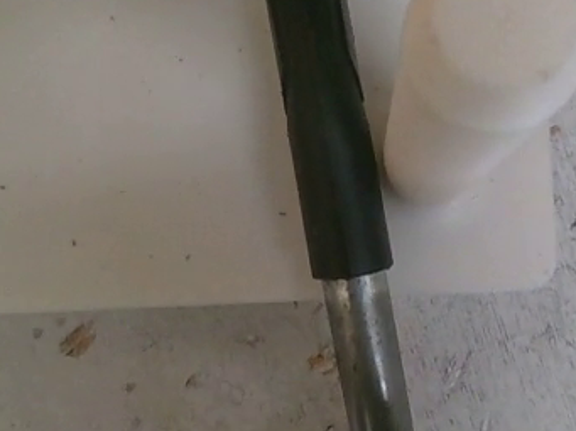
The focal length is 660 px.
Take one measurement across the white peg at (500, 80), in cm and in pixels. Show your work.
Physical size ≈ 1.3 cm
Edge pixels: (399, 64), (572, 92)
Size in pixels = √((572 - 399)² + (92 - 64)²) = 175 px
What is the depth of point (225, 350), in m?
0.12
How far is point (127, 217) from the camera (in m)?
0.11
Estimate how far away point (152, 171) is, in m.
0.11
